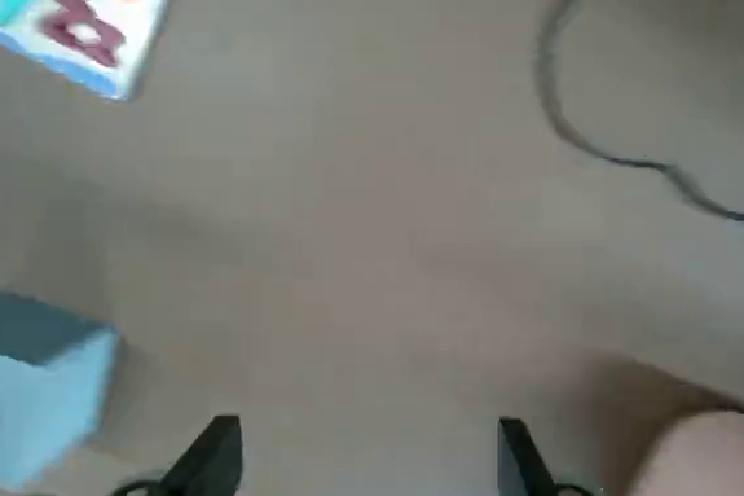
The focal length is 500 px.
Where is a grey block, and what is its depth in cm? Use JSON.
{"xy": [32, 383], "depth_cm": 31.1}
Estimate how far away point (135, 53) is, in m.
0.341
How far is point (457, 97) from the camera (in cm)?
34.6
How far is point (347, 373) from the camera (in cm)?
38.6
